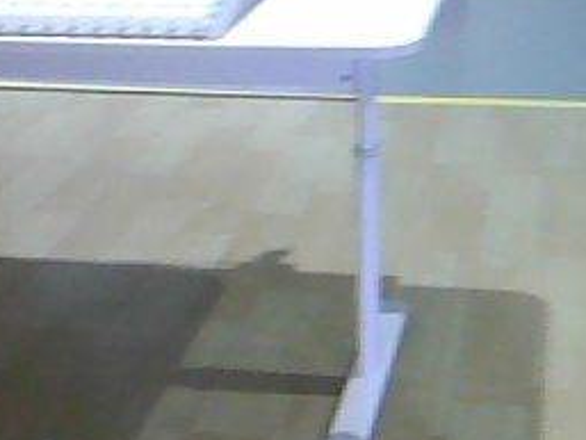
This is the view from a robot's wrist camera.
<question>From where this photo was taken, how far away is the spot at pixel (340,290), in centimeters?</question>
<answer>Around 211.1 cm</answer>
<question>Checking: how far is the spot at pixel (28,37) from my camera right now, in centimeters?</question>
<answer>Around 136.9 cm</answer>
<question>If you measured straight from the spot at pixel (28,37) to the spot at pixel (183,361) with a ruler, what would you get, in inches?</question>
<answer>Around 27.6 in</answer>
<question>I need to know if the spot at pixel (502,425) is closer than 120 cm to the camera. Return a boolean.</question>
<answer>False</answer>
